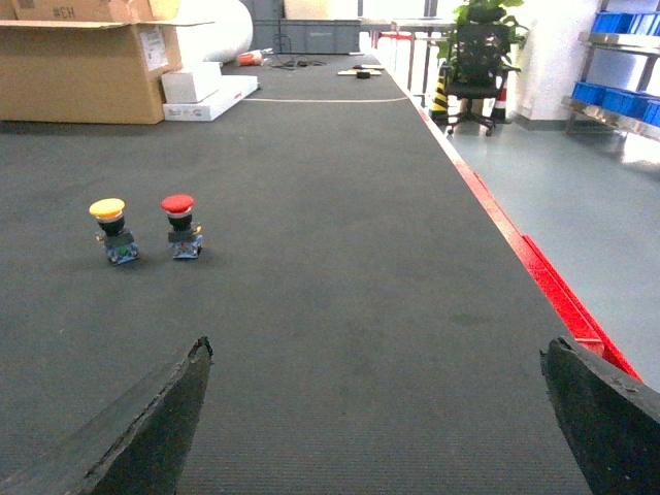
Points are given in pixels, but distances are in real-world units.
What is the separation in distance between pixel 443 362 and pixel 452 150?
2.300ft

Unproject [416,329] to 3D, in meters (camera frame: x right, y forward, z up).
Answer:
(0.081, 0.433, -0.076)

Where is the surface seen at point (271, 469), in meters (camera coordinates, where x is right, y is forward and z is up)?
(-0.049, 0.305, -0.158)

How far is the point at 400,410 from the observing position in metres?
0.348

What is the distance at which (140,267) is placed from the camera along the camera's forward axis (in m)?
0.526

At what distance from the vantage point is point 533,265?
1.805 ft

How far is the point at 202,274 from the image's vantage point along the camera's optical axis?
514 mm

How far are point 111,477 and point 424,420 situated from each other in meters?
0.313

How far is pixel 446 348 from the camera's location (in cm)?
41.0

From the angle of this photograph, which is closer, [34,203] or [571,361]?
[571,361]

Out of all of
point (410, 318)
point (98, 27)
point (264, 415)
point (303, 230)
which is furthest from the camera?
point (98, 27)

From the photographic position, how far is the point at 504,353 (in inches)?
15.97

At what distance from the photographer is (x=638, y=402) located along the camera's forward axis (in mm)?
78

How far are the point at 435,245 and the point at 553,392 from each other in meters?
0.500

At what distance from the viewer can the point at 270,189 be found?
30.10 inches

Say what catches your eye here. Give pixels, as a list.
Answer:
- cardboard box (94,62)

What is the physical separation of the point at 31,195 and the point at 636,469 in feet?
2.952
